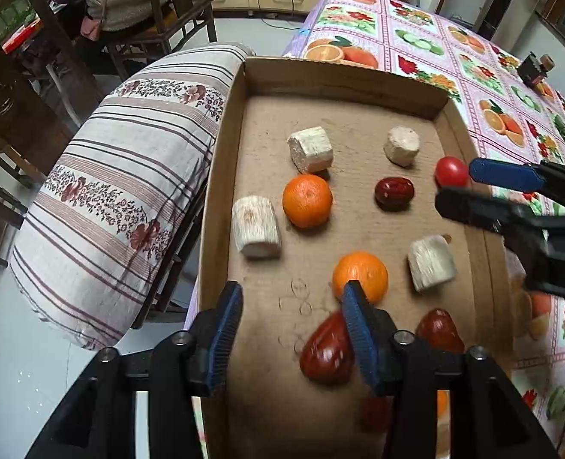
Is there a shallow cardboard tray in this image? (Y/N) Y
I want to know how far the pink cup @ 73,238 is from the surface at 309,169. No pink cup in this image
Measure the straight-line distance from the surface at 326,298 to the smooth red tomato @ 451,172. 144 millimetres
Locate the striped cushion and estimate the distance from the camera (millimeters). 125,178, 383 millimetres
